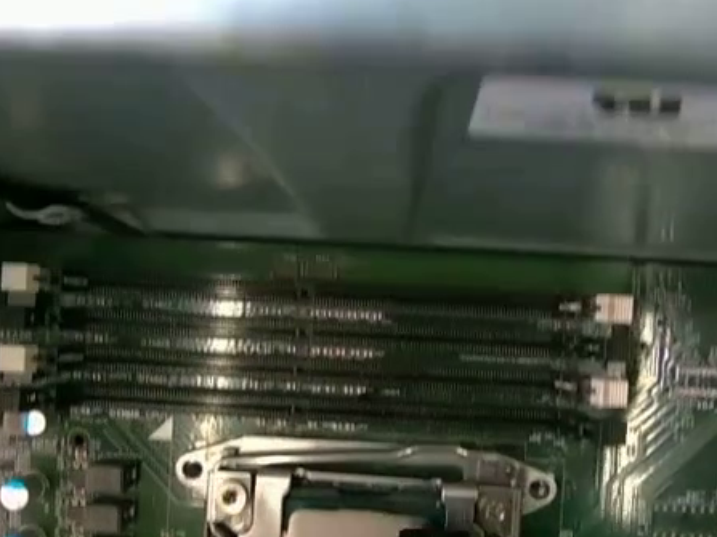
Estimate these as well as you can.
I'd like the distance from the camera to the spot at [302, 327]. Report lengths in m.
0.172m

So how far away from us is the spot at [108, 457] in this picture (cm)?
17.3cm

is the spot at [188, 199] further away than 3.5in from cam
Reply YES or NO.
YES

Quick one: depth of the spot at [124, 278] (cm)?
17.6cm

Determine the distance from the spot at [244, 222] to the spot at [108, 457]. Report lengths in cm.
7.7cm

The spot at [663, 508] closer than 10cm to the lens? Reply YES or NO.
NO

